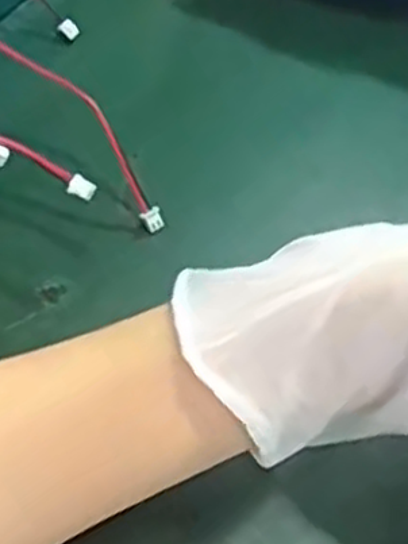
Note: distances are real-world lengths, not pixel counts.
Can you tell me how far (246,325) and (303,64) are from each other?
226 mm

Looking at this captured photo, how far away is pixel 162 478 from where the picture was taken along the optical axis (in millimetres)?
267

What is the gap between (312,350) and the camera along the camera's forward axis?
23.7cm

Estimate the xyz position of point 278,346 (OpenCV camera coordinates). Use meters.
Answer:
(0.020, 0.019, 0.238)

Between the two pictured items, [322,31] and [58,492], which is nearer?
[58,492]

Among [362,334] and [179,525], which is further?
[179,525]

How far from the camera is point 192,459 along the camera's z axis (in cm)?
26.6

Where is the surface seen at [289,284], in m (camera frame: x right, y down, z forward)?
(0.022, 0.003, 0.237)

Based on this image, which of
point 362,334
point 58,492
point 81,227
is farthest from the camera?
point 81,227

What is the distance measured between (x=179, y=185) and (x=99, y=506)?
5.99 inches

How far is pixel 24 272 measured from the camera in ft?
1.17

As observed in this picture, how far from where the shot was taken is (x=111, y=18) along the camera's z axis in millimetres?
442

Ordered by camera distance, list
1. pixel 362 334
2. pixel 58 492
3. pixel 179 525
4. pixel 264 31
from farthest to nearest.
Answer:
pixel 264 31 > pixel 179 525 > pixel 58 492 > pixel 362 334

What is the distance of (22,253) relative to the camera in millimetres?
363

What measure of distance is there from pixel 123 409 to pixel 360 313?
69 mm

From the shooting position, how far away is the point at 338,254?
23.9 centimetres

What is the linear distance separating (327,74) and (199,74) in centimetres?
6.2

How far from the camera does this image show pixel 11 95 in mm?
414

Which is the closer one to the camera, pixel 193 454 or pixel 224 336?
pixel 224 336

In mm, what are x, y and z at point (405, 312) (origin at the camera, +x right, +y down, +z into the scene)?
(51, 10, 228)

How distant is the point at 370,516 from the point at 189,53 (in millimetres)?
227

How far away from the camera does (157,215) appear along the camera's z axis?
36.7cm

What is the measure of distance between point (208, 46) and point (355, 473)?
0.22 m
